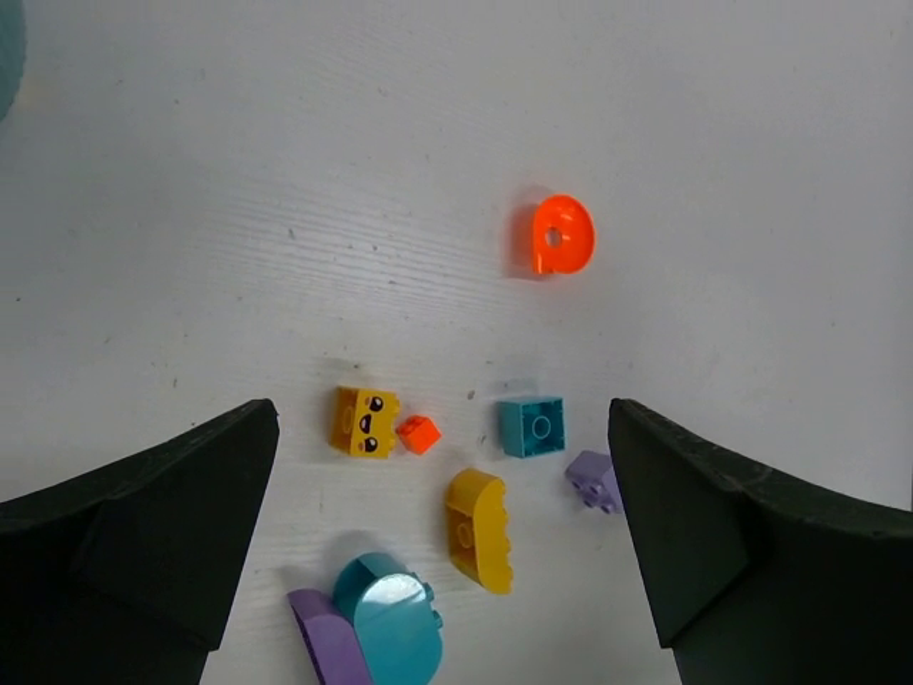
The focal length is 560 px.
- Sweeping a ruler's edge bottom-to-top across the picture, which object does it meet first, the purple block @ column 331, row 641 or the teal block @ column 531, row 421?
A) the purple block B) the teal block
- A)
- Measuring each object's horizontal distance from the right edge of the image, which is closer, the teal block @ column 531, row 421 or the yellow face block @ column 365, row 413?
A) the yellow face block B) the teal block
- B)
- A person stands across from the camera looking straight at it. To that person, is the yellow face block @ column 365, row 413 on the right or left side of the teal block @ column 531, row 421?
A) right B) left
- A)
